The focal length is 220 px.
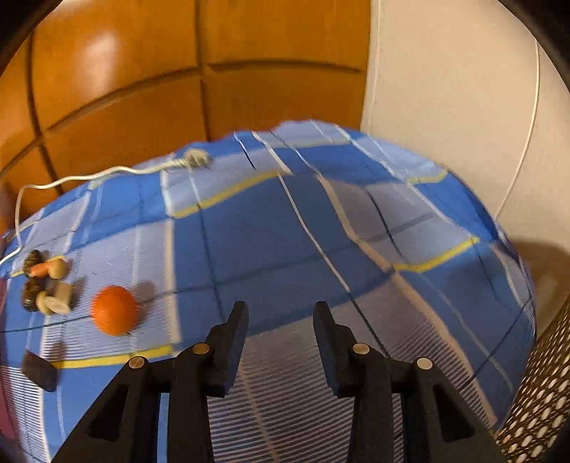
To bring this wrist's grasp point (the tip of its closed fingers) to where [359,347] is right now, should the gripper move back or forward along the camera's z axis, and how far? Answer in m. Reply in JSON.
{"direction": "back", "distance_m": 0.056}

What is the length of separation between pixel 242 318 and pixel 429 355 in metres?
0.125

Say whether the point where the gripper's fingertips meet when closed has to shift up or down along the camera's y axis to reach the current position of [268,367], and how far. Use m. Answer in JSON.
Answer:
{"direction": "down", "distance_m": 0.039}

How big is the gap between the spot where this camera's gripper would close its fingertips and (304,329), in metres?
0.029

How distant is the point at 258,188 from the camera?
0.753 feet

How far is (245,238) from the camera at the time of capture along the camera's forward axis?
205mm

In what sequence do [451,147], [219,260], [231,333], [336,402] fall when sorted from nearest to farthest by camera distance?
[231,333] < [336,402] < [219,260] < [451,147]

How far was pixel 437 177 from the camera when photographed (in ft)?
1.019

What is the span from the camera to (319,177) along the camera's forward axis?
0.232 m

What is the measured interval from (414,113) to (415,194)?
246mm

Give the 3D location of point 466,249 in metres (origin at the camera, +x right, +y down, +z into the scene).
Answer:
(0.203, 0.001, 0.176)

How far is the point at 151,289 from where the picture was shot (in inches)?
6.40

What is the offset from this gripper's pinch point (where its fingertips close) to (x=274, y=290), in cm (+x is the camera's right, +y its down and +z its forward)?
(-0.6, -0.4, 3.8)

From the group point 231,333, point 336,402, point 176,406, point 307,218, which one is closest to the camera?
point 176,406

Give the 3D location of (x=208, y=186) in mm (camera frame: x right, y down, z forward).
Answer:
(-85, -72, 240)

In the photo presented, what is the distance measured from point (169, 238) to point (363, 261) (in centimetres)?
19.2

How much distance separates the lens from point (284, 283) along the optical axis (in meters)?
0.171

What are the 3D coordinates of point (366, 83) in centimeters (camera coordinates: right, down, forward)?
(22.4, -43.2, 41.8)

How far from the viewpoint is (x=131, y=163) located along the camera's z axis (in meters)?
0.354

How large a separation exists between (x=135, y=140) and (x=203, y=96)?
0.160m

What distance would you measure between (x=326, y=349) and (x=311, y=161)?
302 mm

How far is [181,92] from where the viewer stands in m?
0.304

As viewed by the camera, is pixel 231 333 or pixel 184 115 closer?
pixel 231 333

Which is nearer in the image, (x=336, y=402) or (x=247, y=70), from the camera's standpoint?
(x=336, y=402)

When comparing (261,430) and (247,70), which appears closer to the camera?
(261,430)

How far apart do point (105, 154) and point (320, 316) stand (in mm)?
487

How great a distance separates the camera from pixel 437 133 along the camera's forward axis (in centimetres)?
31.5
